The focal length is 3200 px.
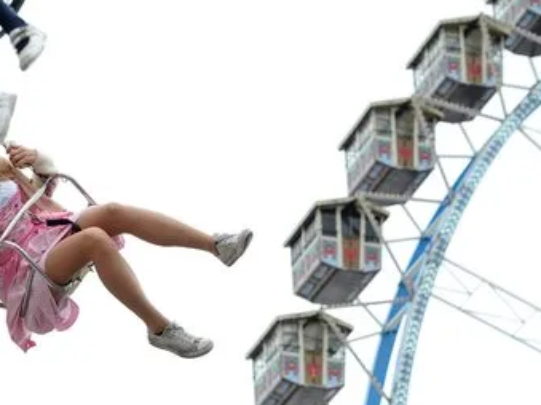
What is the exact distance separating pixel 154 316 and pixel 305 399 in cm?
741

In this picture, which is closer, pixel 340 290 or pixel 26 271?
pixel 26 271

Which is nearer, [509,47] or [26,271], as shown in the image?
[26,271]

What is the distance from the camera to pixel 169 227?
43.4ft

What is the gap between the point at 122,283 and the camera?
13099 millimetres

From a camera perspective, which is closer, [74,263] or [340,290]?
[74,263]

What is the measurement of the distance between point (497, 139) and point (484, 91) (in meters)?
0.57

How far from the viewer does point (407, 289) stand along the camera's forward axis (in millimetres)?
20589

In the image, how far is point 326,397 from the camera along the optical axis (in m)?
20.6

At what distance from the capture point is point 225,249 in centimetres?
1319

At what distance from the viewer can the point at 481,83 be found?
21.7 meters

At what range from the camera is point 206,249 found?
1323cm

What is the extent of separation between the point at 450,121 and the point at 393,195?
0.93m

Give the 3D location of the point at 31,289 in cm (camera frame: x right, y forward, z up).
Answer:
(-100, 1343, -36)

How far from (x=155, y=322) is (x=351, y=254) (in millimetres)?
7508

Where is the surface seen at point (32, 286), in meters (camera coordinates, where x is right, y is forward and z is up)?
(-1.00, 13.41, -0.35)

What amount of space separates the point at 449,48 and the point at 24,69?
907cm

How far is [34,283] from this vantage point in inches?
528

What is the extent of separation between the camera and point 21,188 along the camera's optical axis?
13822 mm

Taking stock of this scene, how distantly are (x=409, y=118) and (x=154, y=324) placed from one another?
813 centimetres

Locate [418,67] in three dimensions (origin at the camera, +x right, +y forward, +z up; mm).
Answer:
(1020, 22027, 927)
